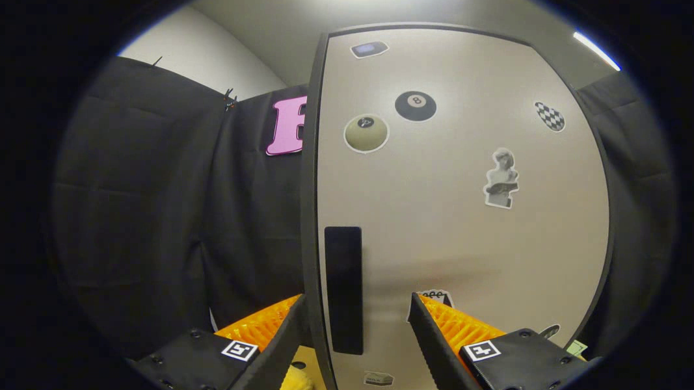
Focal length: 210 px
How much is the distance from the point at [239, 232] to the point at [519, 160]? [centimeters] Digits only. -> 96.2
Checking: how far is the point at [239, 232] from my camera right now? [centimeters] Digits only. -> 82.4
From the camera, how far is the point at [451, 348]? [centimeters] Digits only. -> 6.3
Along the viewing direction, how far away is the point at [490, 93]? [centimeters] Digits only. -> 16.1
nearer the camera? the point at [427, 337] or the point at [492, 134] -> point at [427, 337]
